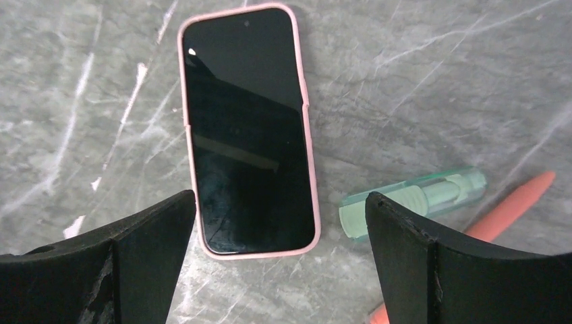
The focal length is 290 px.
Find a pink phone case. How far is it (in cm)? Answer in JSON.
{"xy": [223, 256], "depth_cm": 17.8}
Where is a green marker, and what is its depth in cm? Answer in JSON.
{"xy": [432, 195], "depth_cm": 16.5}
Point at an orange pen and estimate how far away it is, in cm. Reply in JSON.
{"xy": [485, 231], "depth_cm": 16.4}
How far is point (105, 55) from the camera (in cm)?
20.0
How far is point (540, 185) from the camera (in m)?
0.16
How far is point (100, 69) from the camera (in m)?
0.20
